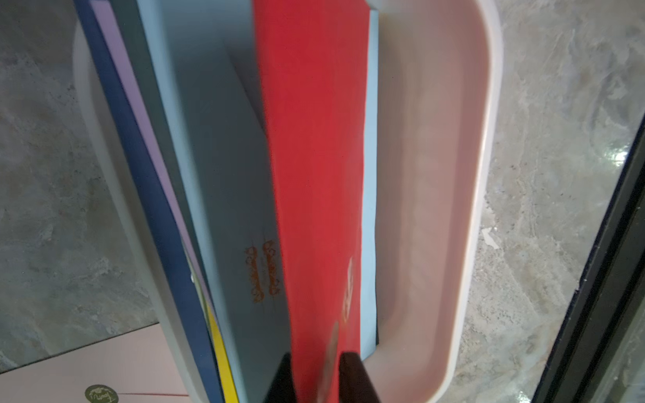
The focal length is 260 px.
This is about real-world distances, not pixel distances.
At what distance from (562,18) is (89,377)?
44.6 centimetres

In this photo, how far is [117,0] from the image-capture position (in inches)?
3.34

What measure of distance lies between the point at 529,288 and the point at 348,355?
0.703ft

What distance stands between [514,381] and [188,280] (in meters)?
0.32

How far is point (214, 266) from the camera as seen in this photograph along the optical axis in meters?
0.12

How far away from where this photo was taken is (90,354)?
0.754ft

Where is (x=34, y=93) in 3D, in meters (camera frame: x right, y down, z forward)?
(-0.176, -0.062, 0.162)

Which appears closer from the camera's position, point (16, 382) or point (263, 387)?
point (263, 387)

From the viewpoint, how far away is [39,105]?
0.16m

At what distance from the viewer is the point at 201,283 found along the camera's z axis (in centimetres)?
11.9

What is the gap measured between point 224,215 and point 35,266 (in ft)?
0.68

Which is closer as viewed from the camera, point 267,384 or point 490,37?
point 490,37

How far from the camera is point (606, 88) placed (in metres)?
0.17

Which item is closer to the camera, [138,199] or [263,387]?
[138,199]

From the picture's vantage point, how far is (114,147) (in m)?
0.10

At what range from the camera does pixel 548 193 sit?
193mm

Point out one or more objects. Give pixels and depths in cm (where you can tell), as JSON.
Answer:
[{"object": "red envelope", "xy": [316, 138]}, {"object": "white box", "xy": [457, 179], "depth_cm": 12.7}, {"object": "table", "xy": [10, 179], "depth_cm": 17.8}, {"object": "leaning envelopes", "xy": [200, 116], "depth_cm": 10.0}]

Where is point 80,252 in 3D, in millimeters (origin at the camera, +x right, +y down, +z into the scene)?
(-185, 37, 197)
